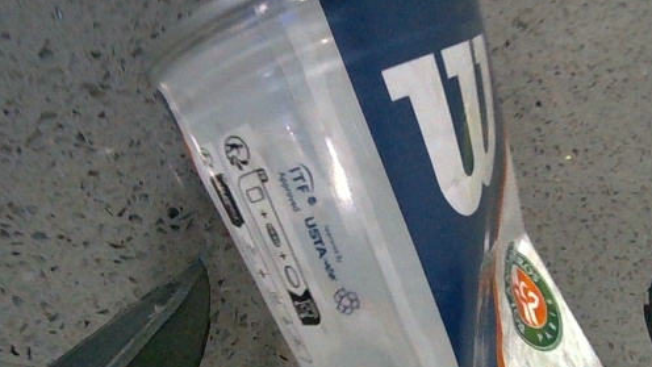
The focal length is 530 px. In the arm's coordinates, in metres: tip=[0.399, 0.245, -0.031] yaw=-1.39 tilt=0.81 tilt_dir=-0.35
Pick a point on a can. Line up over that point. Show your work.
Can: at (329, 90)
Going straight down, the gripper lands at: (418, 279)
Error right in the picture ~ -0.027 m
Error up in the picture ~ 0.029 m
Picture right, in the arm's axes = (cos(yaw), sin(yaw)) = (cos(-1.39), sin(-1.39)) = (0.180, -0.984)
Picture up, in the arm's axes = (-sin(yaw), cos(yaw)) = (0.984, 0.180)
Move = error right * picture right + error up * picture up = -0.027 * (0.180, -0.984) + 0.029 * (0.984, 0.180) = (0.024, 0.032) m
Goal = tip + move = (0.399, 0.245) + (0.024, 0.032) = (0.423, 0.277) m
Distance to move = sqrt(0.024**2 + 0.032**2) = 0.040 m
Lined up already (within 0.02 m)? 0.040 >= 0.02, so no
